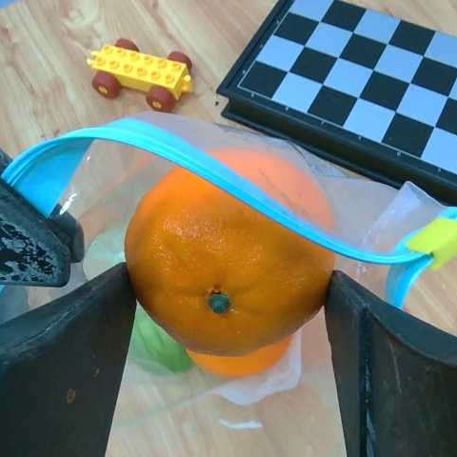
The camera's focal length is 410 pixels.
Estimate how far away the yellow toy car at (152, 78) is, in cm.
44.0
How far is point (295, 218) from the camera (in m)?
0.110
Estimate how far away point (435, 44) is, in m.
0.386
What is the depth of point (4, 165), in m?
0.093
